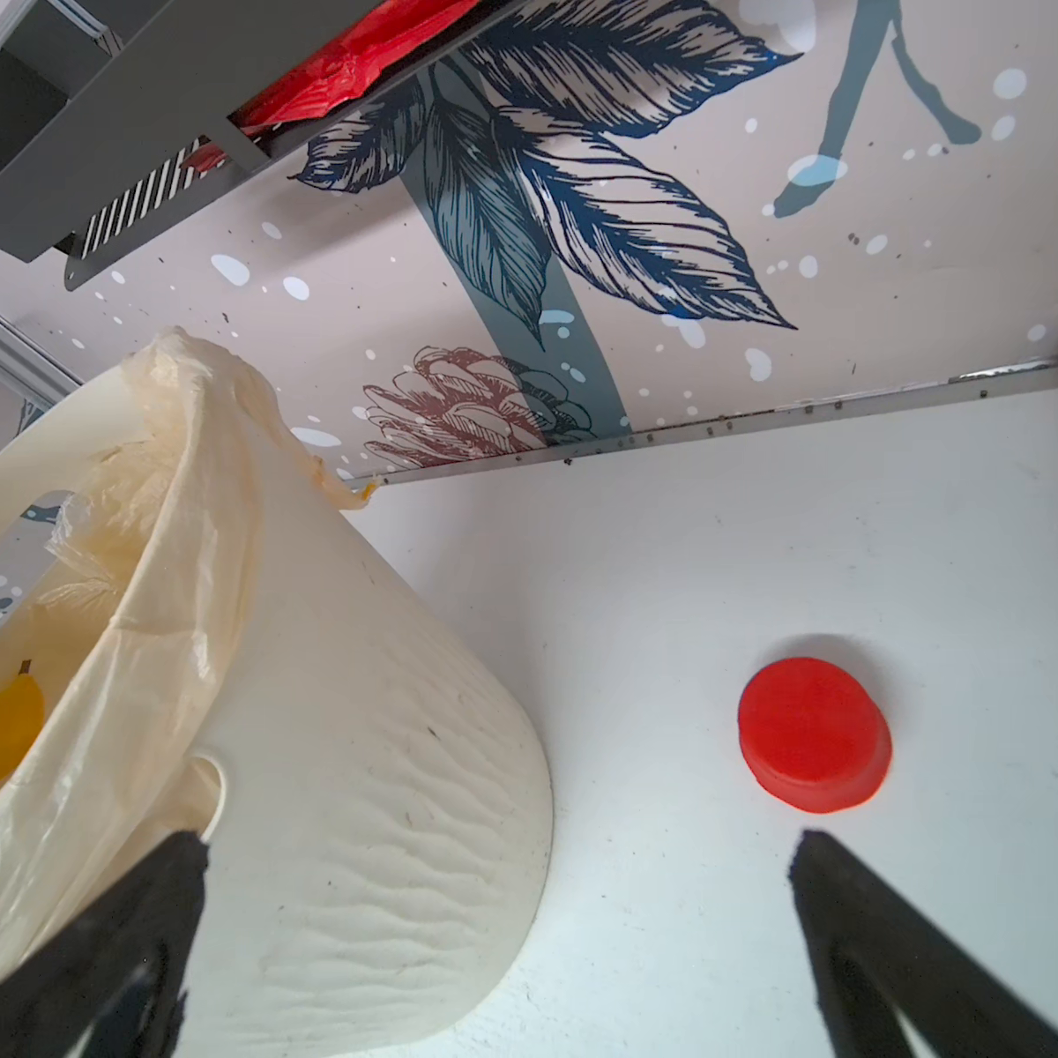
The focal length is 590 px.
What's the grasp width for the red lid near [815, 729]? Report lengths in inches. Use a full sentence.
The true width of the red lid near [815, 729] is 2.6in.

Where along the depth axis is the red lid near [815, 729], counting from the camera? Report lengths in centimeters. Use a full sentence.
The red lid near [815, 729] is at a depth of 30.1cm.

